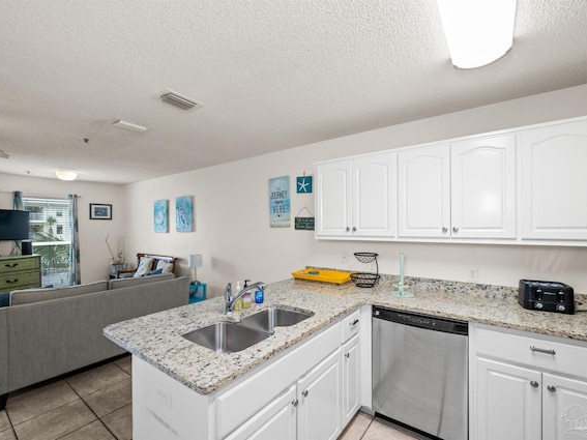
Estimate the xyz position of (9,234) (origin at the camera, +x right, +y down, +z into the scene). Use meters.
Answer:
(-4.74, 0.24, 4.51)

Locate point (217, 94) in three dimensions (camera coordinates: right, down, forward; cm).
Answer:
(-55, -91, 199)

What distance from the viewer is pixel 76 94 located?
1.93m

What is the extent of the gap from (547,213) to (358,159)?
1361 millimetres

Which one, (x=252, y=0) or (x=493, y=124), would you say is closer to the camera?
(x=252, y=0)

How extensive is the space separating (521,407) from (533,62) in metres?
2.01

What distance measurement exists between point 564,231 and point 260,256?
2934 millimetres

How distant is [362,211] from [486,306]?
1137mm

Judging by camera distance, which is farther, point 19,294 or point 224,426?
point 19,294

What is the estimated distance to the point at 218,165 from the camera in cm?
425

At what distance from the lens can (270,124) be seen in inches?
102

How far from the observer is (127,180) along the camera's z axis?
221 inches

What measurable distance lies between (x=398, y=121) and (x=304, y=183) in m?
1.17

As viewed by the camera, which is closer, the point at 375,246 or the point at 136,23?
the point at 136,23

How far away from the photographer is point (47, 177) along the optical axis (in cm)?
514

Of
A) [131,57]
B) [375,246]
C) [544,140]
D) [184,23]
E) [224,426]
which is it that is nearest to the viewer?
[224,426]

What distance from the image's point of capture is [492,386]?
5.59 feet

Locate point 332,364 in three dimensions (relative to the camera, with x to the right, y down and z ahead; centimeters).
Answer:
(26, 95, 182)

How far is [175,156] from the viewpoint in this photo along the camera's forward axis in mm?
3726

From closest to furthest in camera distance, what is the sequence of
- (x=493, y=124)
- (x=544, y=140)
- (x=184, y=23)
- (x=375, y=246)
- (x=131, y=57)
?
(x=184, y=23), (x=131, y=57), (x=544, y=140), (x=493, y=124), (x=375, y=246)

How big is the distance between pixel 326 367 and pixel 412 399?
2.39 feet

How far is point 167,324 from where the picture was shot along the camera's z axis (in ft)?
5.29

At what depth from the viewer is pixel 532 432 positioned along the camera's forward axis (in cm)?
159
